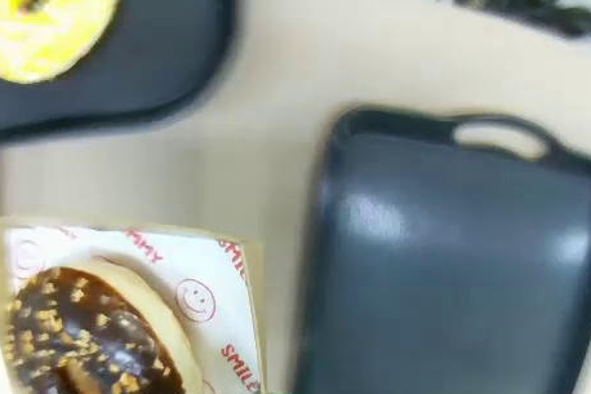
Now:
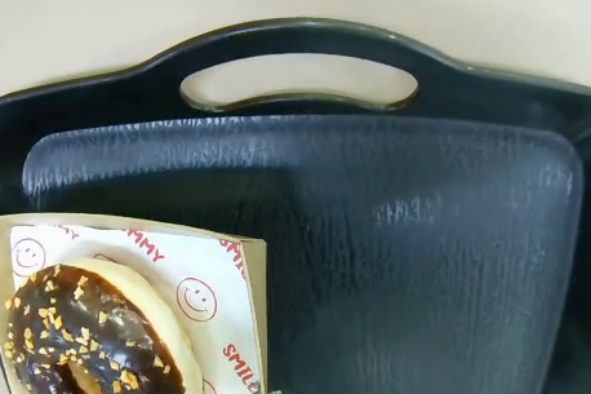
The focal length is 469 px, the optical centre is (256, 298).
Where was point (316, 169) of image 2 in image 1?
[490, 181]
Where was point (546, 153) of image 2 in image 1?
[581, 187]
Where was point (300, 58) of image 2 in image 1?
[490, 128]
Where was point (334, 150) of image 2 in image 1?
[498, 173]
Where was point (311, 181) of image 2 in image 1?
[487, 186]
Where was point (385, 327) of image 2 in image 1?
[507, 265]
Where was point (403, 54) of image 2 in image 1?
[540, 136]
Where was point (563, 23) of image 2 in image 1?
out of view
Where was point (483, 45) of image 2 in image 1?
[560, 135]
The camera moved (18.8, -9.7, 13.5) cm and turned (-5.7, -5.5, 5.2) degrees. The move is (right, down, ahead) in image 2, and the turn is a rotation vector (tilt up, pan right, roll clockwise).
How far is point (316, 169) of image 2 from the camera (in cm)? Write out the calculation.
Same point in image 1: (490, 181)
Lens distortion: too large to triangulate
Depth ~ 17.7 cm
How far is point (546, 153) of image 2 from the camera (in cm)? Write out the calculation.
Same point in image 1: (581, 187)
Lens distortion: too large to triangulate
Depth ~ 16.2 cm
